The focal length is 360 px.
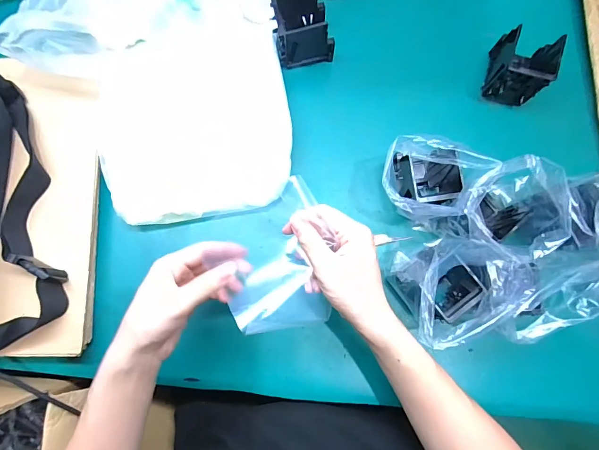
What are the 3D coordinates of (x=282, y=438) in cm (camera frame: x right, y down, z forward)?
(-1.9, 23.6, 38.7)

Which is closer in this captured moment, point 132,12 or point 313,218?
point 313,218

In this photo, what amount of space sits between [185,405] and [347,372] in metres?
0.258

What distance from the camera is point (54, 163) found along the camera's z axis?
0.448 meters

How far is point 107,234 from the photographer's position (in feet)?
1.521

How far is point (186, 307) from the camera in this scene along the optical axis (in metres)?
0.320

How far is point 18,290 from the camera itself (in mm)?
417

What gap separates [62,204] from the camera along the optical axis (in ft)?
1.473

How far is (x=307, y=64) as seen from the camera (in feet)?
1.682

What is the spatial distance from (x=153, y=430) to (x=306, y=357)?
28.2 cm

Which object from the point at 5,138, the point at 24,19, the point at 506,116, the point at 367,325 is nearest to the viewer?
the point at 367,325

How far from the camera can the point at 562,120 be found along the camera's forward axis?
0.496 meters

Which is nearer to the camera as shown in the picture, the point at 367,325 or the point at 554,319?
the point at 367,325

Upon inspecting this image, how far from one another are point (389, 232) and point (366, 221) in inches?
1.26

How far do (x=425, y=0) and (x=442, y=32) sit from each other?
0.171 ft

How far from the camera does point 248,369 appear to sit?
433 mm

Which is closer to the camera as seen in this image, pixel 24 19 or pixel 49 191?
pixel 24 19

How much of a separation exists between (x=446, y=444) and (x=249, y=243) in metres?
0.309

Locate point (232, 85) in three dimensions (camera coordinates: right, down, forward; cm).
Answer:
(-9.7, -19.6, 52.9)

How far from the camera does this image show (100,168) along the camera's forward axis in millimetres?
441

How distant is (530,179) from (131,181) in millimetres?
482

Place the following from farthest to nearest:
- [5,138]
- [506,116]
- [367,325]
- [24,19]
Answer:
[506,116] → [5,138] → [24,19] → [367,325]

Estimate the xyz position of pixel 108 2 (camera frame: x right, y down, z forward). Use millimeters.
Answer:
(-232, -267, 449)
